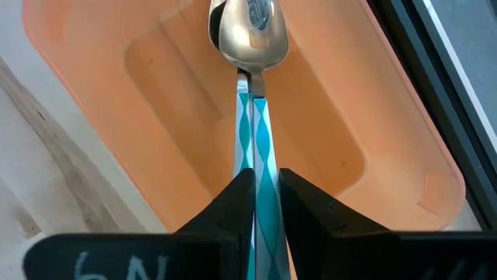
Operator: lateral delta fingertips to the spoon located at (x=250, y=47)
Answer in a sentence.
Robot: Compared with the fingertips, the spoon located at (x=250, y=47) sits off to the side by 0.9 centimeters left.
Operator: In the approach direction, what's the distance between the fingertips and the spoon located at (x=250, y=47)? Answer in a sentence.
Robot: The forward offset of the spoon located at (x=250, y=47) from the gripper's fingertips along the gripper's axis is 4.4 centimeters.
